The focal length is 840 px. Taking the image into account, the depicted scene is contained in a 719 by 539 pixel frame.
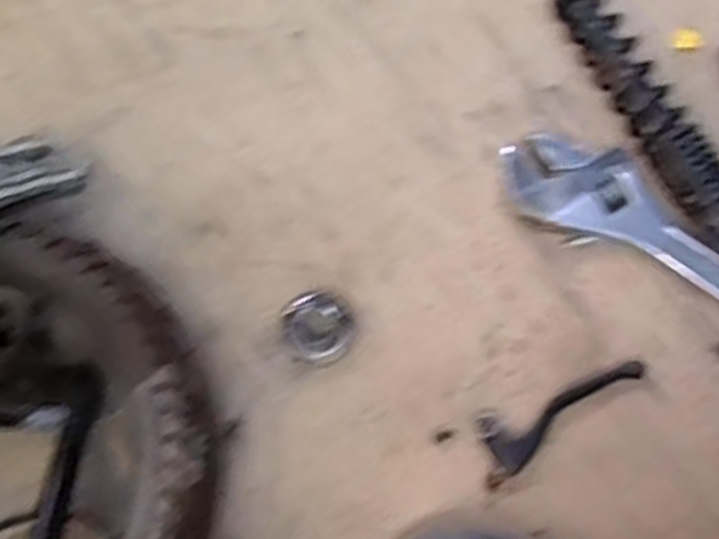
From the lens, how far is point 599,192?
607 millimetres

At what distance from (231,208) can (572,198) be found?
10.21 inches

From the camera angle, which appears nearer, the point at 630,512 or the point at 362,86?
the point at 630,512

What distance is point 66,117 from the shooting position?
2.263 ft

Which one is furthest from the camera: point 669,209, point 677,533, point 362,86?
point 362,86

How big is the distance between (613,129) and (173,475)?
1.332ft

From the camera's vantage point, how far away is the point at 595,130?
2.106ft

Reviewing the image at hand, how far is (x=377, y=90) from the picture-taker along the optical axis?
2.223 feet

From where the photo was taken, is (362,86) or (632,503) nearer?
(632,503)

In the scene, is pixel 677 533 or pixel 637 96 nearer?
pixel 677 533

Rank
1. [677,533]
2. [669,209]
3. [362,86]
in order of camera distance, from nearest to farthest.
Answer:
1. [677,533]
2. [669,209]
3. [362,86]

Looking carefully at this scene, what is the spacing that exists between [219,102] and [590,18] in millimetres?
302

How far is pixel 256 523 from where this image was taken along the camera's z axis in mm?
583

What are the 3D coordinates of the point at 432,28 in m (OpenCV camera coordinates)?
(0.061, -0.201, 0.695)

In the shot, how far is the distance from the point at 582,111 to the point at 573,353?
0.642ft

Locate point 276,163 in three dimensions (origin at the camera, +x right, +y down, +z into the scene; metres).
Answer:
(-0.064, -0.083, 0.661)

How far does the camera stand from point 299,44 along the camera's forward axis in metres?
0.695

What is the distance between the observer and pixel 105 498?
57.8cm

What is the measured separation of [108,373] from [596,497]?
349 mm

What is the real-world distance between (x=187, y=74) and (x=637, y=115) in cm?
35.7

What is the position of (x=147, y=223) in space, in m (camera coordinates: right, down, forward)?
(-0.159, -0.035, 0.655)

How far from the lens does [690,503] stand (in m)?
0.552

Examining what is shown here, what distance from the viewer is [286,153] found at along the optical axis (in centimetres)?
66.3
